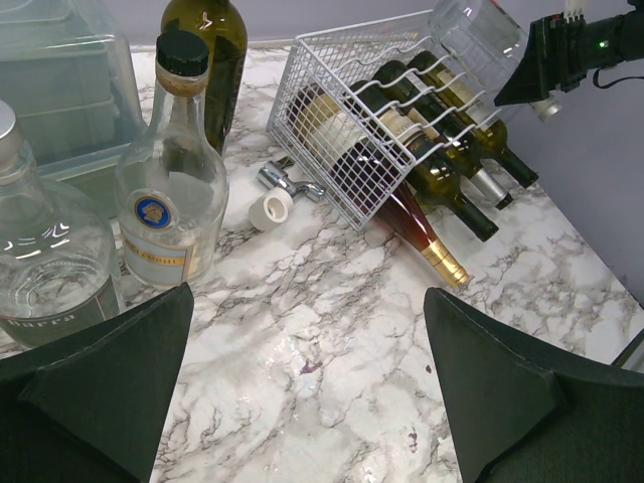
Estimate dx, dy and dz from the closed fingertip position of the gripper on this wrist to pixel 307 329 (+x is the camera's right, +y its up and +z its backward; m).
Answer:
(-0.013, -0.073, -0.288)

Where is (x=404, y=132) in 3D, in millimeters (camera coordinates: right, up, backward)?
(109, 159, -548)

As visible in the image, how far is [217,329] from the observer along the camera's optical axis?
15.89 inches

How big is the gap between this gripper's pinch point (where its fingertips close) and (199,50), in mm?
162

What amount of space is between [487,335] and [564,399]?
0.106ft

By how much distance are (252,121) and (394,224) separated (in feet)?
0.832

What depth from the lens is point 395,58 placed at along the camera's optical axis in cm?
66.3

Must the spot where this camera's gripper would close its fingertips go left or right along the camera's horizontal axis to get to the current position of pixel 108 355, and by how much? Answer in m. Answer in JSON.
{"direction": "left", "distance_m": 0.045}

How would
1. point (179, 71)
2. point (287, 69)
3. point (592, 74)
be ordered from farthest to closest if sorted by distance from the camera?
point (592, 74), point (287, 69), point (179, 71)

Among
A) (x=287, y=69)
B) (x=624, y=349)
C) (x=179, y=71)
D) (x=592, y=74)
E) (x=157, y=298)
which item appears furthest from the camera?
(x=592, y=74)

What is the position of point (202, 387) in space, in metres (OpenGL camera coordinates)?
(-0.116, -0.134, -0.371)

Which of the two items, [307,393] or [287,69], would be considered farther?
[287,69]

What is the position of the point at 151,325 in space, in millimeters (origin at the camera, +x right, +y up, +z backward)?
(-51, -23, -115)

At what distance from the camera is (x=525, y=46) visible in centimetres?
56.3

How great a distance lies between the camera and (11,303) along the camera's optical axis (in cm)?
22.9

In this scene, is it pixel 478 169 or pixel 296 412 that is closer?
pixel 296 412

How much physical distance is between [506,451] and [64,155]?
36.2 centimetres

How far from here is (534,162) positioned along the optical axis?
77.9cm

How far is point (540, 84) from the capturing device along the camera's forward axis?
0.511m

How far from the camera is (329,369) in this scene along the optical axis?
423mm

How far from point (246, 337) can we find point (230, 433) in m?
0.091

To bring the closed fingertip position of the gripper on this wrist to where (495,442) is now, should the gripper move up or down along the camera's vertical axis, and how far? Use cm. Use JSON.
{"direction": "down", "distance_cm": 2.5}

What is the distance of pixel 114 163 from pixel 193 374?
0.670 ft

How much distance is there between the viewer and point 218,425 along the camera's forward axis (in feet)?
1.182

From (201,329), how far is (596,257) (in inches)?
26.80

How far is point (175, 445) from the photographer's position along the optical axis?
1.120 ft

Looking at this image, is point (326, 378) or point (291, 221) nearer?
point (326, 378)
